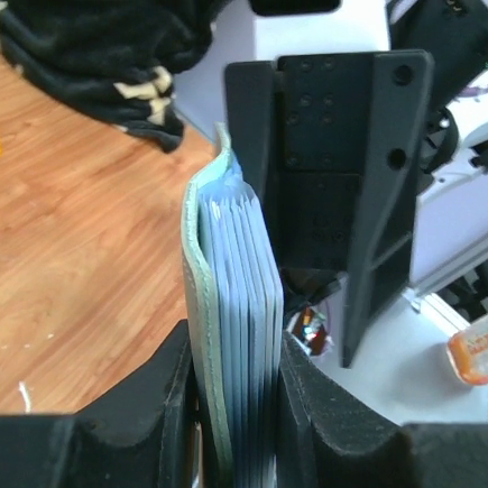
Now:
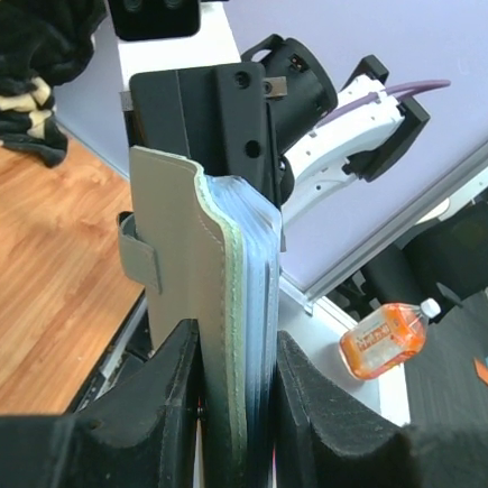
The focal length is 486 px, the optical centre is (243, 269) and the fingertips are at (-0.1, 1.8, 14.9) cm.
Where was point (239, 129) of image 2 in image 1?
[386, 134]
